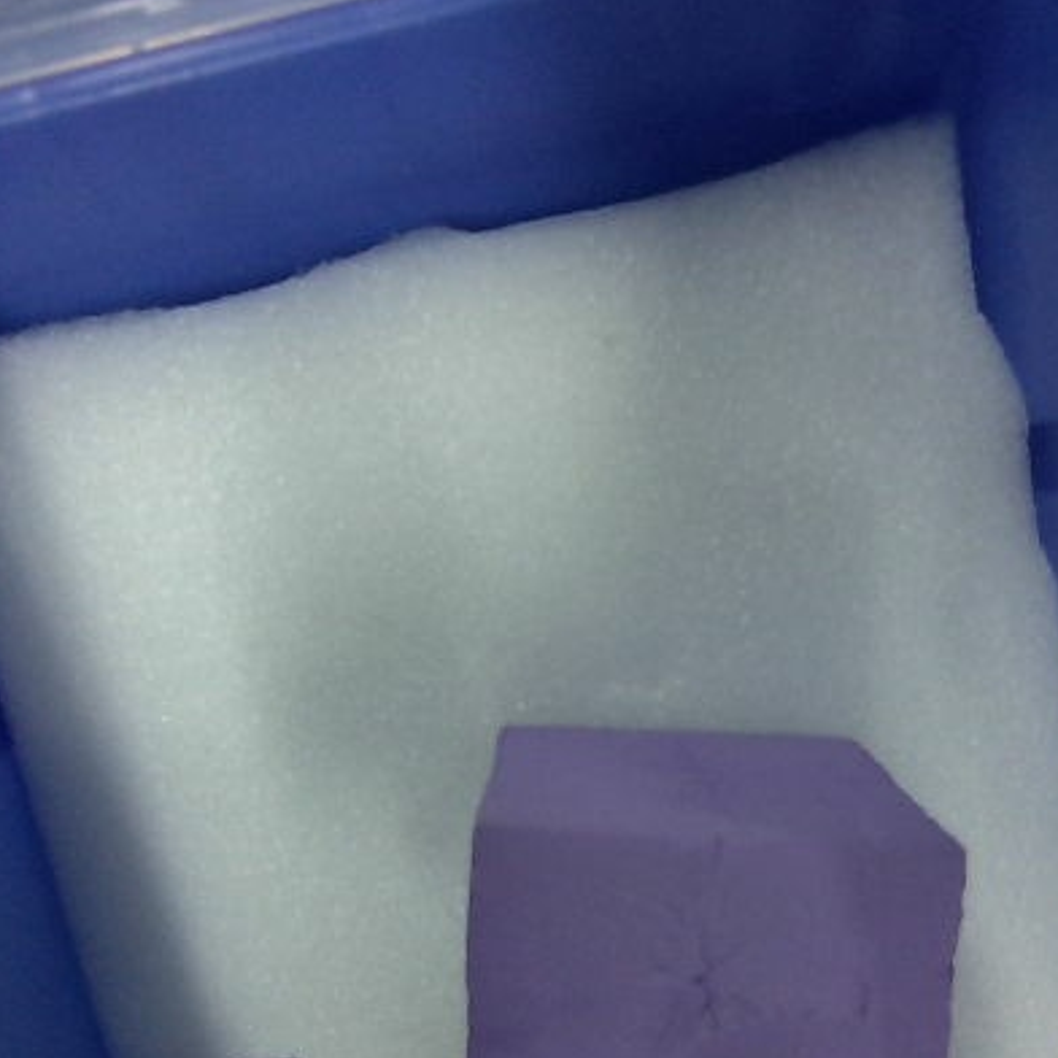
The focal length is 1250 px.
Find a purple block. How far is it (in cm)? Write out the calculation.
Location: (713, 919)
Endpoints: (472, 1005), (949, 1020)
Size in pixels = √((949 − 472)² + (1020 − 1005)²) = 477 px
Physical size ≈ 5.8 cm
Depth = focal length × physical size ÷ size in pixels = 1250 × 5.8 ÷ 477 = 15.2 cm
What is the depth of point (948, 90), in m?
0.191
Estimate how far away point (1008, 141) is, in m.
0.182
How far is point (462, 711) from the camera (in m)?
0.202
